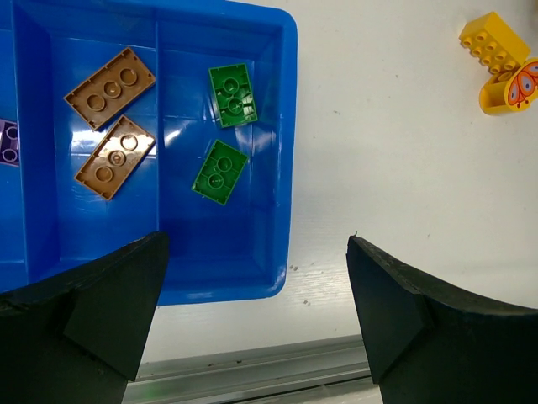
If the small purple plastic brick at (8,128) were moved slightly rightward in the frame, would it get farther from the yellow lego at (492,41) in the image?
No.
Which side of the yellow lego at (492,41) is the midpoint between the small purple plastic brick at (8,128) and the yellow lego at (492,41), right or left?
Left.
